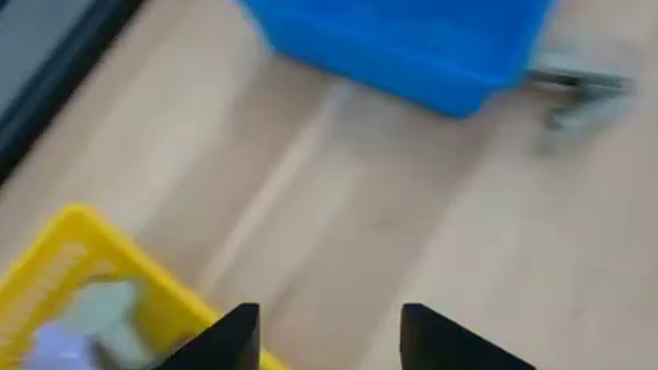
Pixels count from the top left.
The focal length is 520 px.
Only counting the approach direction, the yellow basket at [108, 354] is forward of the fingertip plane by 10.9 cm.
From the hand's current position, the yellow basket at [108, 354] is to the left.
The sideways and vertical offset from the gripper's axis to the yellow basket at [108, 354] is 9.0 cm left and 7.8 cm down.
